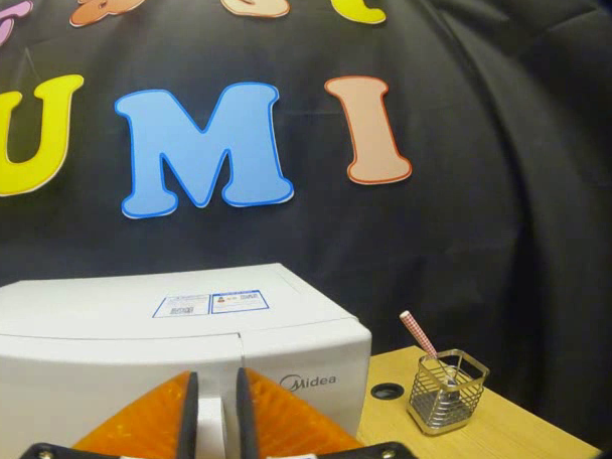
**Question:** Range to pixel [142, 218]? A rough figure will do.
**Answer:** Roughly 0.56 meters.

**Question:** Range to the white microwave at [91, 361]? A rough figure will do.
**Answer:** Roughly 0.13 meters.

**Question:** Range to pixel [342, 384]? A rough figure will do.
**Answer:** Roughly 0.17 meters.

